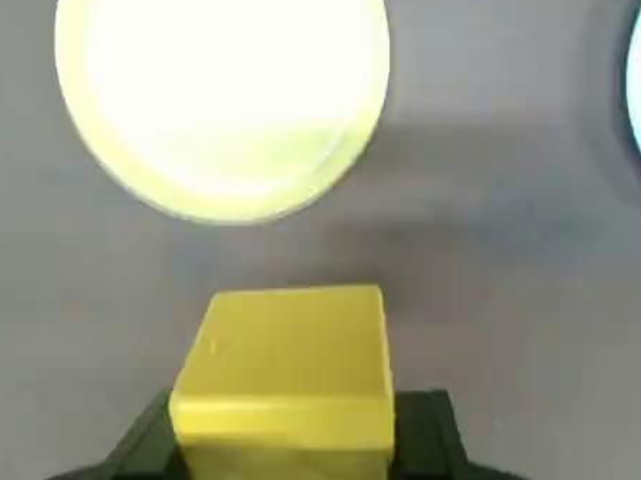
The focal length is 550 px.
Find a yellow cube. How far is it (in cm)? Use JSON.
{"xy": [283, 412], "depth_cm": 11.3}
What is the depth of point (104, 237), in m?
0.348
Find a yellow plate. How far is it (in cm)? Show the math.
Position in the image: (223, 31)
Edges: (56, 56), (388, 56)
Apparent size = 388 − 56 = 332 px
True size ≈ 18.4 cm
Depth = focal length × true size / apparent size = 550 × 18.4 / 332 = 30.5 cm
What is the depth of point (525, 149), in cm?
32.8
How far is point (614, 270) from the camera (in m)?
0.346
